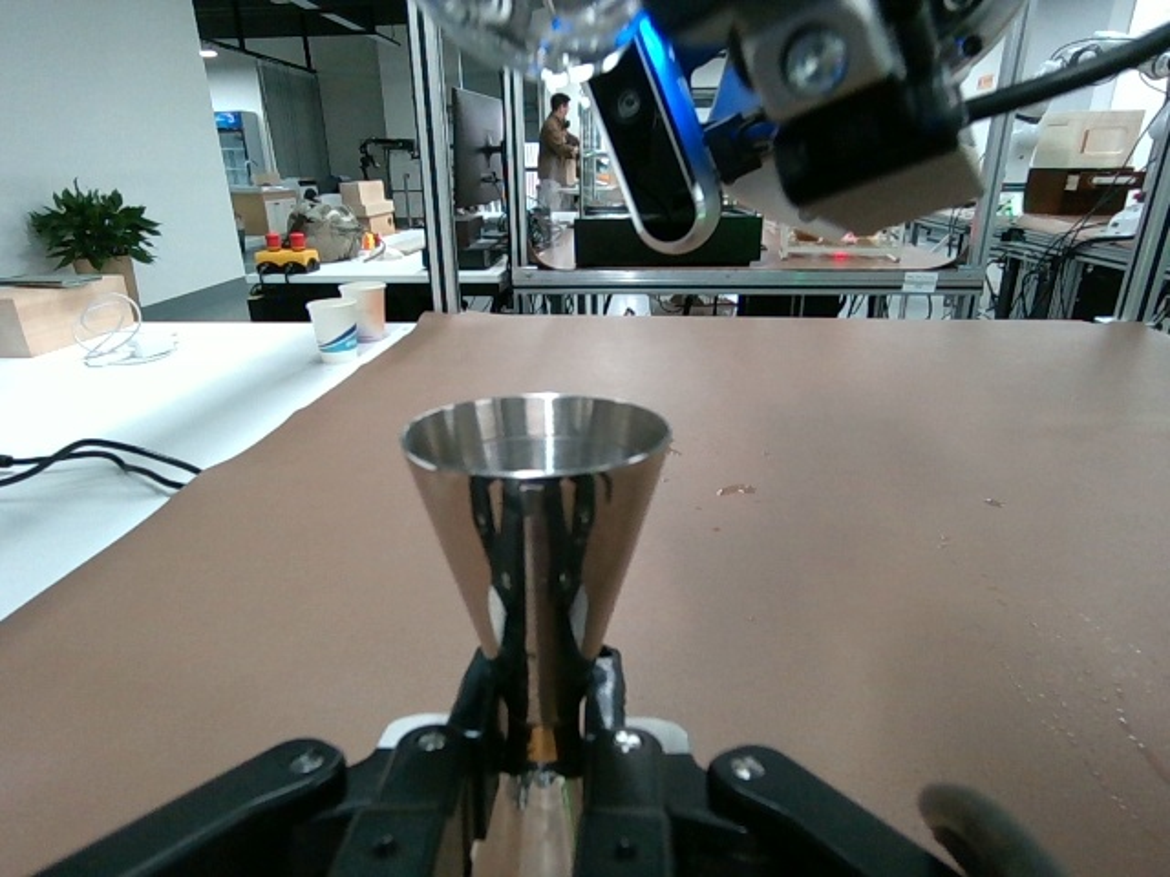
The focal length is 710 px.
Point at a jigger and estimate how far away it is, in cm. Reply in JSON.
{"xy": [538, 483], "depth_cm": 10.3}
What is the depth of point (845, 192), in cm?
17.0
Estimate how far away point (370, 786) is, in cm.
11.4
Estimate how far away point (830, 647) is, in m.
0.400
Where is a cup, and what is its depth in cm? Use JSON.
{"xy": [368, 293], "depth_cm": 111.2}
